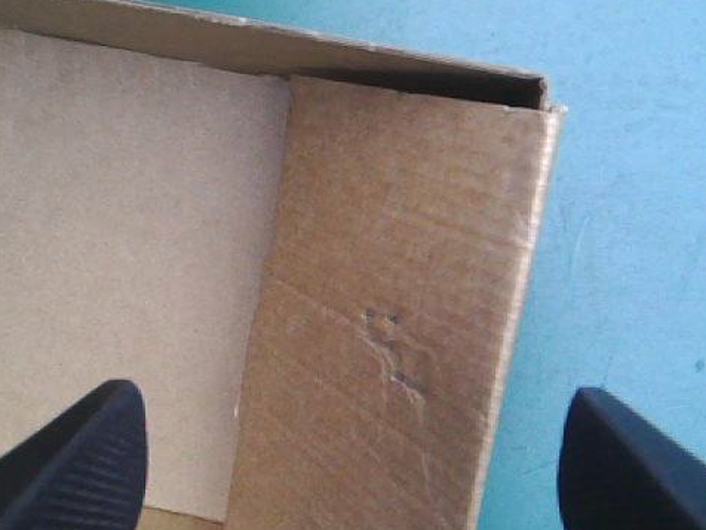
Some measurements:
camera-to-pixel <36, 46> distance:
11.6 inches
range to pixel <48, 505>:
3.4 inches
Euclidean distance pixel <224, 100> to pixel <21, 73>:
3.3 inches
